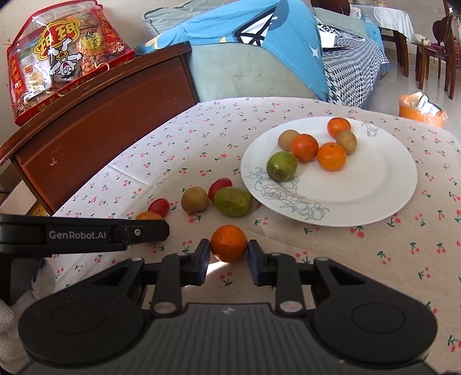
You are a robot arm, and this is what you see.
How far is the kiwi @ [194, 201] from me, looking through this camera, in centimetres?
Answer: 20.9 centimetres
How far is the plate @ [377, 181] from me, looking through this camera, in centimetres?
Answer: 17.8 centimetres
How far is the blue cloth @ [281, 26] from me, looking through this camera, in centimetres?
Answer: 28.1 centimetres
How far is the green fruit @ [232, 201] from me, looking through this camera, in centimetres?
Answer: 19.4 centimetres
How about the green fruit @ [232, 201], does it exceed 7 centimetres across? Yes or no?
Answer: no
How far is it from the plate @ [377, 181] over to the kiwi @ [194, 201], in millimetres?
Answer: 186 millimetres
